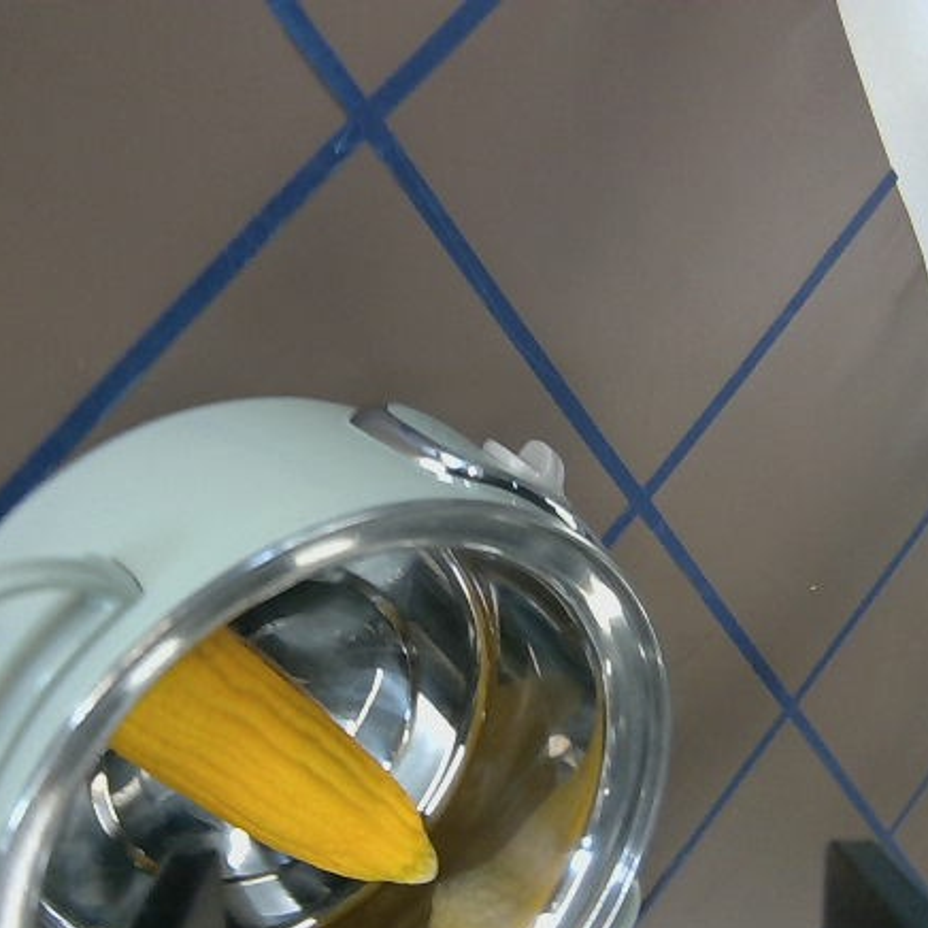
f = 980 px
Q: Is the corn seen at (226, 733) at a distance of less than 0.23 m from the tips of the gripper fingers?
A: Yes
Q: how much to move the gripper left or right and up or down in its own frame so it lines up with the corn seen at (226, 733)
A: Left: 0.078 m / down: 0.025 m
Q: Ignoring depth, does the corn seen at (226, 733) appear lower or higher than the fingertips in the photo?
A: Higher
